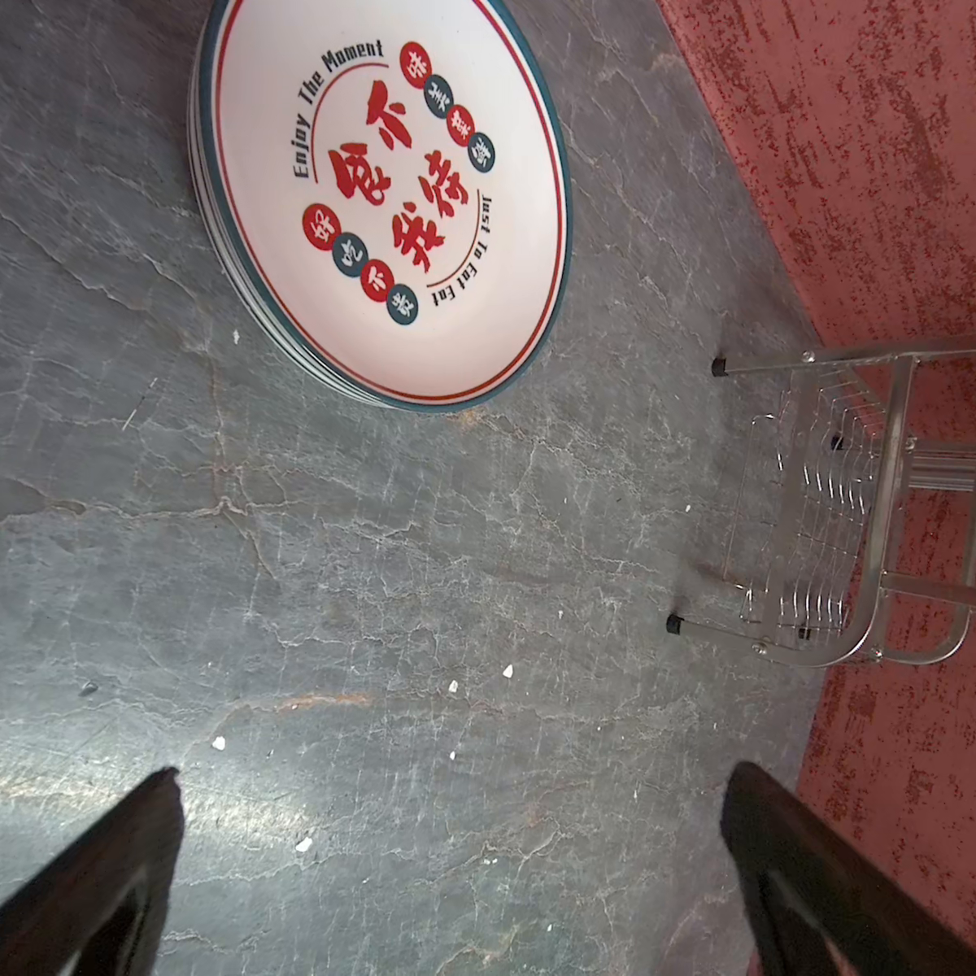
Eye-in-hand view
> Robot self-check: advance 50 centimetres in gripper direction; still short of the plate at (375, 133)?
no
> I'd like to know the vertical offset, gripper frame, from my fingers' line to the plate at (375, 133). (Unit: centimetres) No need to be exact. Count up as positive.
11
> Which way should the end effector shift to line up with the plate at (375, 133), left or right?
left
